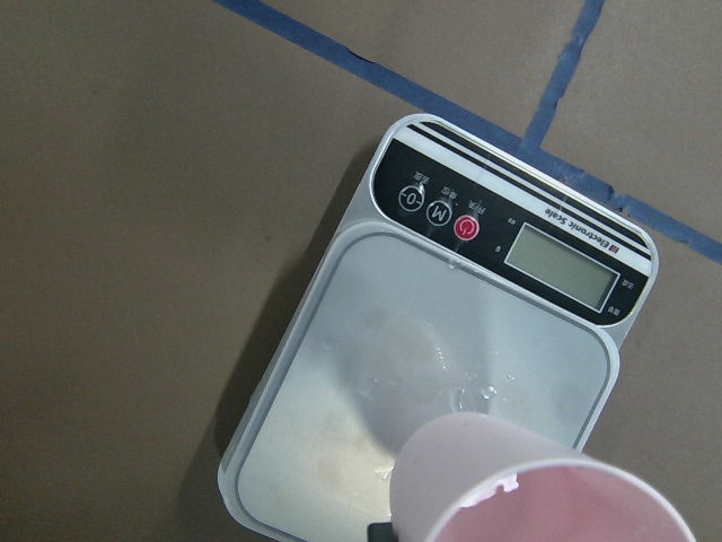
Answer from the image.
How far back from the lens is the scale at pixel column 372, row 338? The depth is 23.1 cm.
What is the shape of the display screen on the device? The display screen is rectangular.
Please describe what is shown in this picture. An electronic scale with liquid droplets on its platform rests on a brown surface marked with blue tape, while a pink cup is visible in the foreground.
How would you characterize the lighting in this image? Dim and uneven
the depth at the spot at pixel column 240, row 461? About 23.0 cm.
